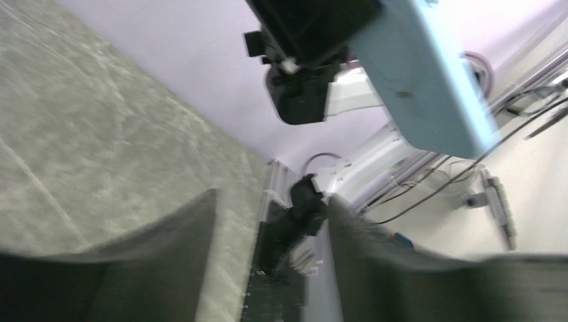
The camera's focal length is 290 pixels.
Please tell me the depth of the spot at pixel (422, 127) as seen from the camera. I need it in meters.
0.168m
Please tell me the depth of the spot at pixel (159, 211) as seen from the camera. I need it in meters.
0.436m
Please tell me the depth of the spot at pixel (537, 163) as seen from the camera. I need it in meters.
0.959m
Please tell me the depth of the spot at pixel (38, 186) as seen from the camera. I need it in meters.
0.341m
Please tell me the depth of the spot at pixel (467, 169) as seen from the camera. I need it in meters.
0.801m
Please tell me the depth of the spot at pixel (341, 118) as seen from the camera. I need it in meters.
0.753m
